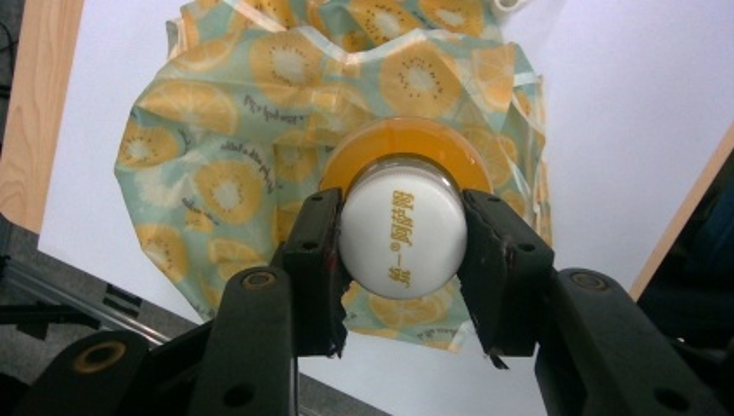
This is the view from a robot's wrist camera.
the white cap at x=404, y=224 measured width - 30 mm
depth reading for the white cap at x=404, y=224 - 92 mm
